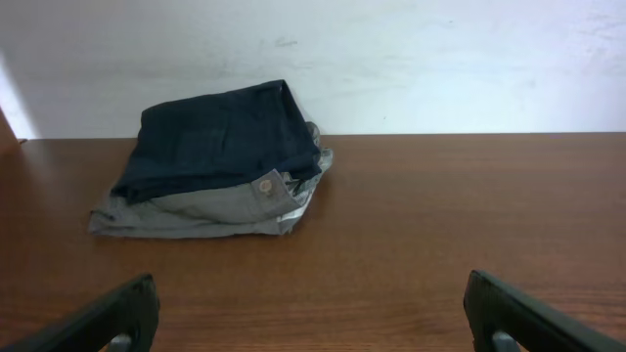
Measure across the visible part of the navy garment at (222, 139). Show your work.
Physical span ≈ 24.4 cm
Edge pixels: (132, 152), (306, 128)
Span in the image = √((306 - 132)² + (152 - 128)²) = 176 px
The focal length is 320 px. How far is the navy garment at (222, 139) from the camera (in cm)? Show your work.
Distance from the camera = focal length × physical span / span in the image = 320 × 24.4 / 176 = 44.4 cm
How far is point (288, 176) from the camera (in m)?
0.378
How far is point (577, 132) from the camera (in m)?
0.624
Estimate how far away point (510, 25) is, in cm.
52.6
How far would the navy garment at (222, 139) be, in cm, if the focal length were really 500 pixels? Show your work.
Distance from the camera = focal length × physical span / span in the image = 500 × 24.4 / 176 = 69.3 cm
